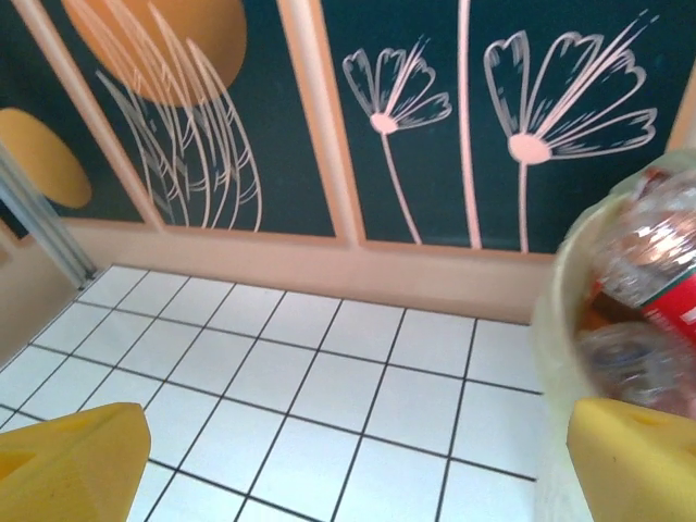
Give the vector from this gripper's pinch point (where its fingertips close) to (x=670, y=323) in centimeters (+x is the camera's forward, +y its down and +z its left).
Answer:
(9.3, -0.9, -13.9)

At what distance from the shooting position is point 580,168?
419mm

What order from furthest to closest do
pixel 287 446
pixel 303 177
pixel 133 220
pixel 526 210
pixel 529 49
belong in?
pixel 133 220, pixel 303 177, pixel 287 446, pixel 526 210, pixel 529 49

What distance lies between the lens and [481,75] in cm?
39.2

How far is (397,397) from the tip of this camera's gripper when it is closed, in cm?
45.1

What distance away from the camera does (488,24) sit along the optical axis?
363 mm

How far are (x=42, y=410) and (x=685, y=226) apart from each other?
2.468 feet

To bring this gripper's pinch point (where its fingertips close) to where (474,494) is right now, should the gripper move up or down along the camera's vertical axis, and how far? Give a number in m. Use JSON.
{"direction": "down", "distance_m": 0.195}

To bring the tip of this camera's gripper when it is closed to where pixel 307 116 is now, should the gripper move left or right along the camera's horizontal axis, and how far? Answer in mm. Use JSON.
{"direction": "left", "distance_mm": 48}

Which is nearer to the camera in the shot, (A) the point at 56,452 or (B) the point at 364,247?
(A) the point at 56,452

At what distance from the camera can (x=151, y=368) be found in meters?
0.629

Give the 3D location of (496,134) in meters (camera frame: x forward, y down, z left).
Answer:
(0.425, -0.130, -0.148)

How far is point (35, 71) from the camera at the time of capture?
56.9 cm

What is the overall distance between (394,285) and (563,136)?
0.974 feet

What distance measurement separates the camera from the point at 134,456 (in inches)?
3.47

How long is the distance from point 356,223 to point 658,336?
40.1cm

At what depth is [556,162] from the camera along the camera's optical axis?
424 mm

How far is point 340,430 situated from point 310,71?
401mm

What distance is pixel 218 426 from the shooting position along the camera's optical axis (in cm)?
53.6

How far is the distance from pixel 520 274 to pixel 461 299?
9.1 cm

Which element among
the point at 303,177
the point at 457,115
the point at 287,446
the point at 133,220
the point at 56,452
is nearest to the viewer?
the point at 56,452

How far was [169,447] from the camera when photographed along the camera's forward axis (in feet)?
1.729

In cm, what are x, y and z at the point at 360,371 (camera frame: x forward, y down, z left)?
(56.0, 13.8, -1.7)

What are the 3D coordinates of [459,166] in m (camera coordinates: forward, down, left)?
(0.462, -0.106, -0.120)

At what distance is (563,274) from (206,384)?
50.1 centimetres

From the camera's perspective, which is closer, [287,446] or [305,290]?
[287,446]
